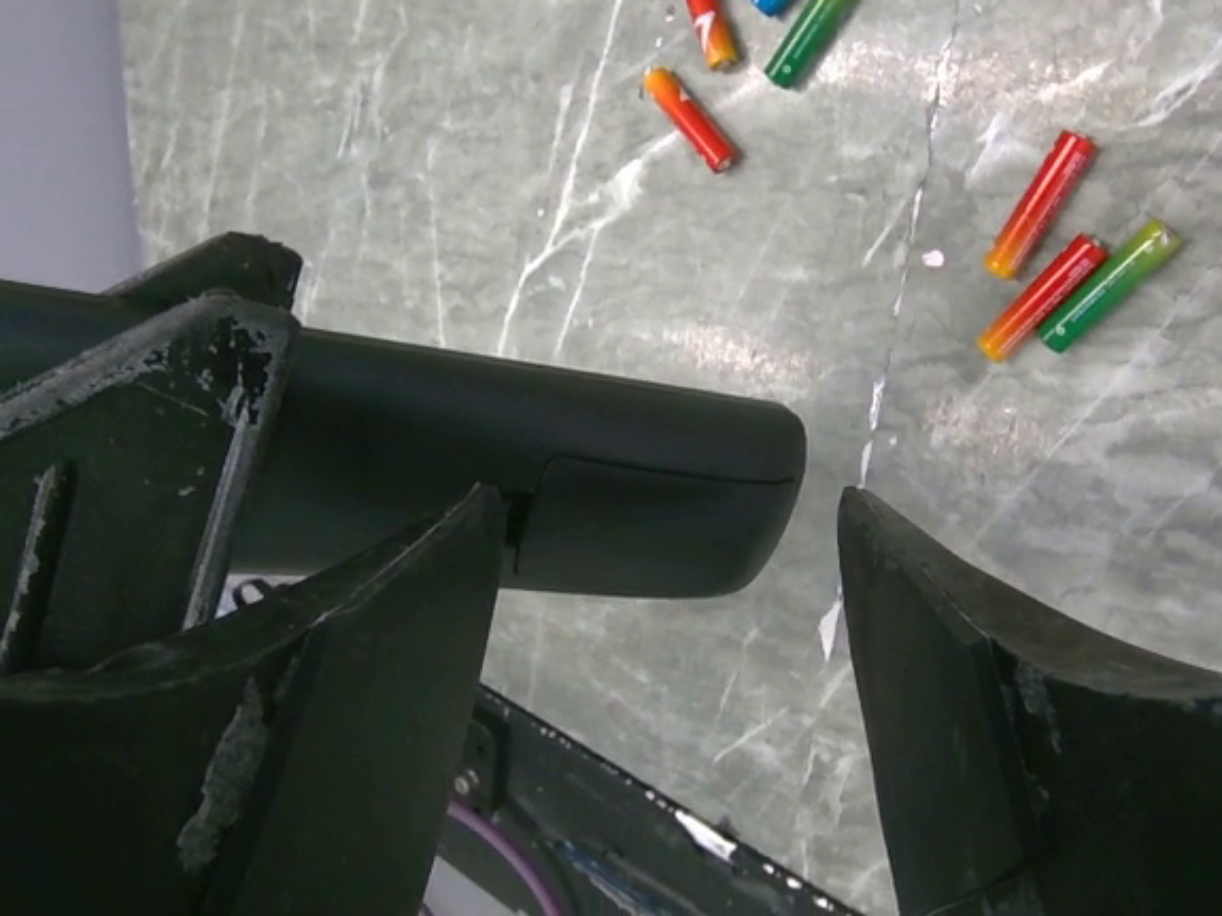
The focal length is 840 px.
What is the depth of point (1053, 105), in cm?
23.5
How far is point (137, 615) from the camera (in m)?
0.125
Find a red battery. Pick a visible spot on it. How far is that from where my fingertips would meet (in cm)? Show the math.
Where the fingertips would meet: at (665, 505), depth ≈ 14.9 cm
Red battery: at (1074, 149), depth ≈ 22.6 cm
Ahead = object depth − fingertip depth = 22.6 − 14.9 = 7.7 cm
Right of the fingertips ≈ 10.9 cm
Down from the fingertips ≈ -8.7 cm
Straight-line distance = √(ahead² + right² + down²) = √(7.7² + 10.9² + (-8.7)²) = 15.9 cm
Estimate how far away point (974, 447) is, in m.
0.266
